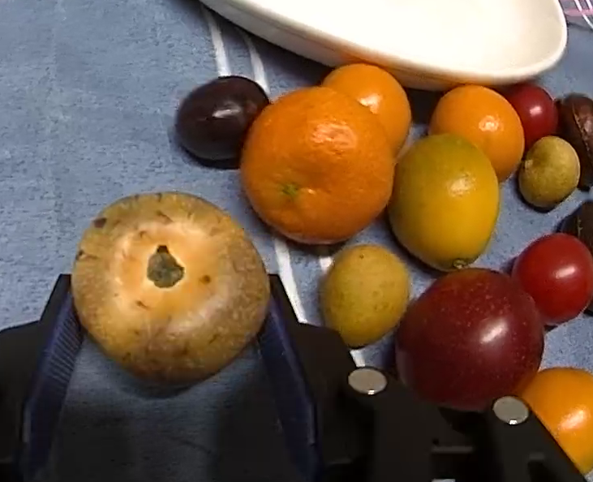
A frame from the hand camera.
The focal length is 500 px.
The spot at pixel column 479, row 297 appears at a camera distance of 0.123 m.
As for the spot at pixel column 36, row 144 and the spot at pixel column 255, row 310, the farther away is the spot at pixel column 36, row 144.
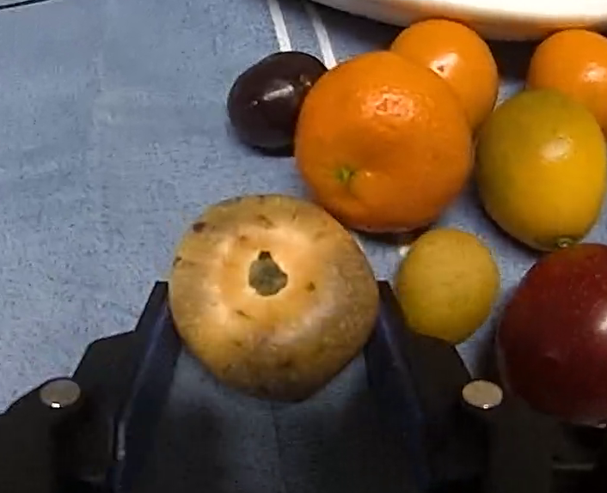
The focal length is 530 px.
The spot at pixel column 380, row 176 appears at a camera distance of 0.117 m.
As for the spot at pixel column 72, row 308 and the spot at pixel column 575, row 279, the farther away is the spot at pixel column 72, row 308.
